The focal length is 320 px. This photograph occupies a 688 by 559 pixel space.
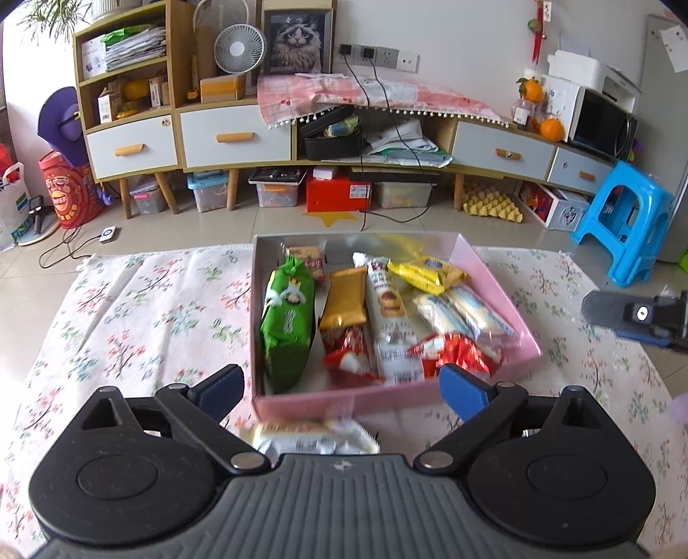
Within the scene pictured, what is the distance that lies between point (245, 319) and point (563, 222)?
143.5cm

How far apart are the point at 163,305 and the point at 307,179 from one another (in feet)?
2.725

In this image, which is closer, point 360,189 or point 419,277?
point 419,277

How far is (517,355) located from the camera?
267mm

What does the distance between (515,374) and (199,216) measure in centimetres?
110.1

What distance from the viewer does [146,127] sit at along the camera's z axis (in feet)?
2.593

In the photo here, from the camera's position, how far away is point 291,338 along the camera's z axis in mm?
228

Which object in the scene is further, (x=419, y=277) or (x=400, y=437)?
(x=419, y=277)

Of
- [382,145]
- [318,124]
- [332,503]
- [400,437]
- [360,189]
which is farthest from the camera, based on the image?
[360,189]

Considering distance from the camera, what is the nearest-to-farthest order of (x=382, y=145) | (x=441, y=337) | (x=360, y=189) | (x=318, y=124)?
(x=441, y=337), (x=318, y=124), (x=382, y=145), (x=360, y=189)

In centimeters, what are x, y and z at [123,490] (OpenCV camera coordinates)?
(-4.2, 3.8, 4.2)

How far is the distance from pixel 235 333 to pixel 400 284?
0.172 meters

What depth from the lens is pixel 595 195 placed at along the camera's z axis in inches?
39.79

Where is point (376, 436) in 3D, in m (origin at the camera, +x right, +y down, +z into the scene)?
(0.028, 0.110, 0.228)

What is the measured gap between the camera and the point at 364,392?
0.209m

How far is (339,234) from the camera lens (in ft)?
1.147

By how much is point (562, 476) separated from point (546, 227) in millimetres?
1477

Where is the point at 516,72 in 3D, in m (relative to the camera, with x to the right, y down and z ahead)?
(0.749, -0.941, 0.966)

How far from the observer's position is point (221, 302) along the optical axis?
1.045 ft

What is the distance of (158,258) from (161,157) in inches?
29.53

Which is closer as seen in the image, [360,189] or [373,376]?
[373,376]

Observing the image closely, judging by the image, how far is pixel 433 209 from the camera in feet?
3.844

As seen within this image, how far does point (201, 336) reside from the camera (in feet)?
0.932
